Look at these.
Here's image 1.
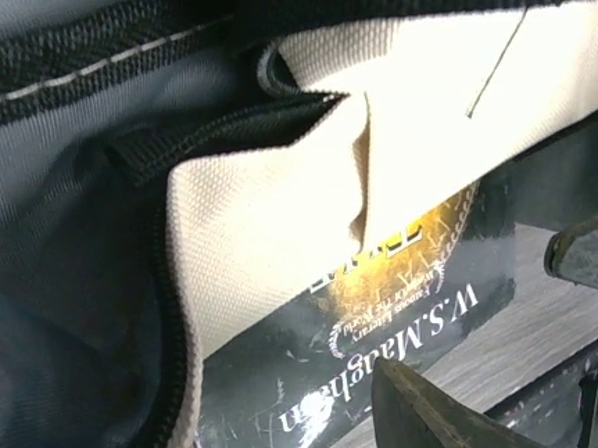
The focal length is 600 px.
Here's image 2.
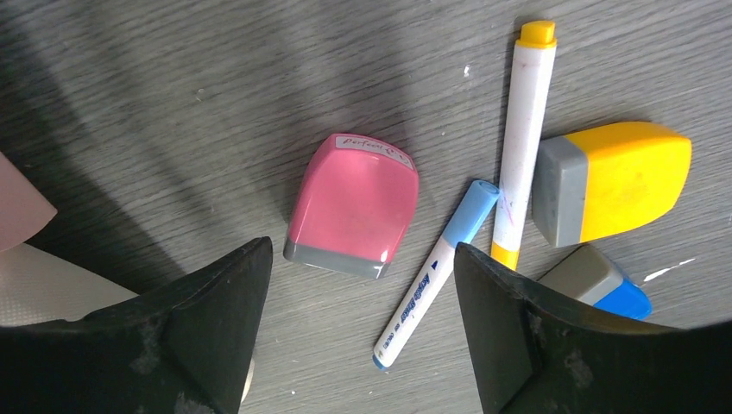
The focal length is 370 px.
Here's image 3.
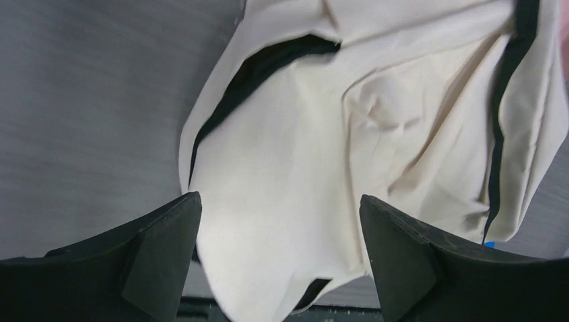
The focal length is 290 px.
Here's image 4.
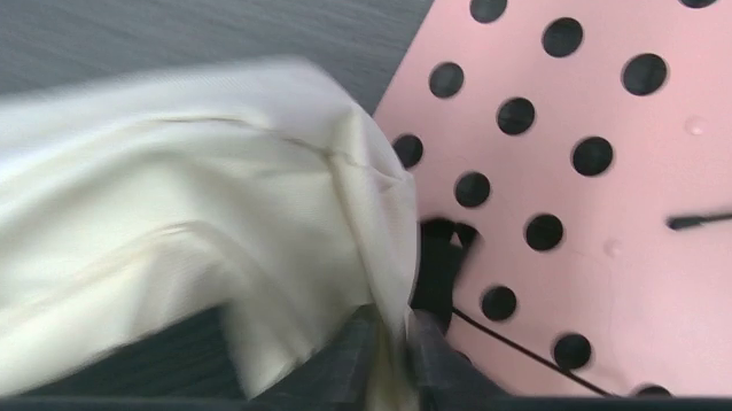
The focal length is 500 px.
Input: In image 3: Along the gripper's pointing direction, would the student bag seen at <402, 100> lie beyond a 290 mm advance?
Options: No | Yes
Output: No
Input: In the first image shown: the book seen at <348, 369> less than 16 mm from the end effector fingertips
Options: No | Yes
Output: No
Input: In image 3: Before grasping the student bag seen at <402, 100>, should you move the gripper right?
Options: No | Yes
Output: Yes
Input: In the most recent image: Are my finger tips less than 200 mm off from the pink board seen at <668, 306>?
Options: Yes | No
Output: Yes
